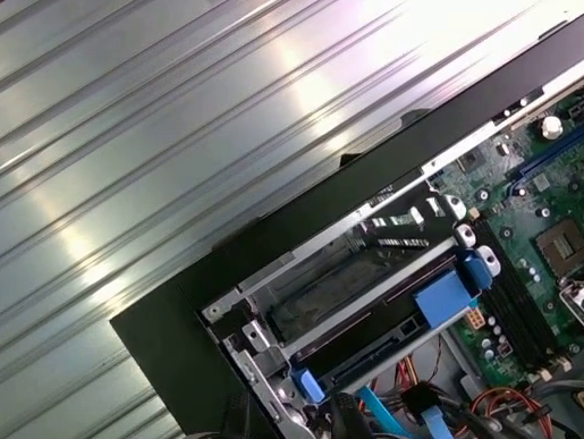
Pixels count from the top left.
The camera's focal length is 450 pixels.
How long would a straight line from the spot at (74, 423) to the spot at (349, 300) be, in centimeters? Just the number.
27.0
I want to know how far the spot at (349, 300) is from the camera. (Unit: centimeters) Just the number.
24.1
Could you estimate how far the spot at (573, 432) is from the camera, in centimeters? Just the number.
40.4
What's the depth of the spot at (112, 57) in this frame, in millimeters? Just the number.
369
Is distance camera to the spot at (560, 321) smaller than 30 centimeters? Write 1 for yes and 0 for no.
0
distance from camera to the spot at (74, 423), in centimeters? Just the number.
35.3
